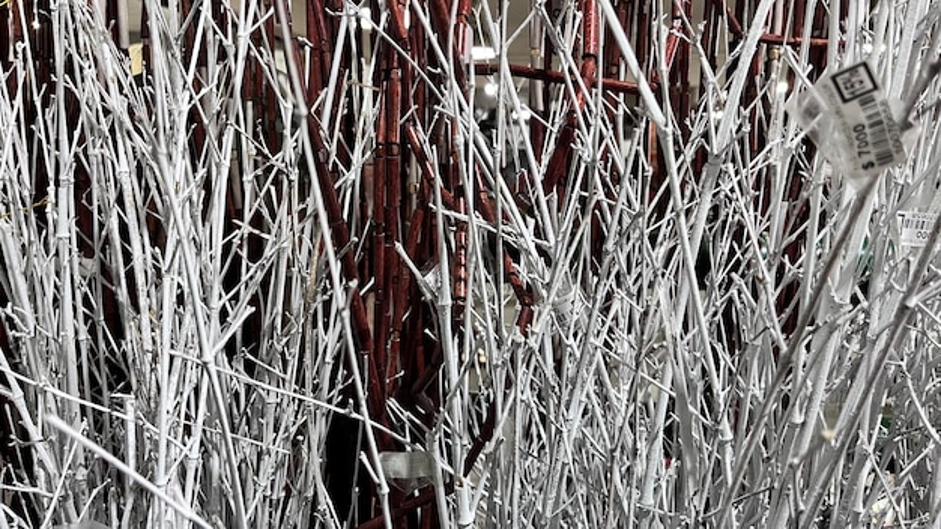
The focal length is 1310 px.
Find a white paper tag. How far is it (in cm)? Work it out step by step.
Location: (851, 122)
Opposite edges: (816, 81), (889, 166)
Span in pixels = sqrt((889 - 816)^2 + (166 - 81)^2) = 112 px
Real span ≈ 4.8 cm
Distance = focal length * real span / span in pixels = 1310 * 4.8 / 112 = 56.1 cm
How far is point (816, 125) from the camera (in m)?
0.582
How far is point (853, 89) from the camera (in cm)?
56.7
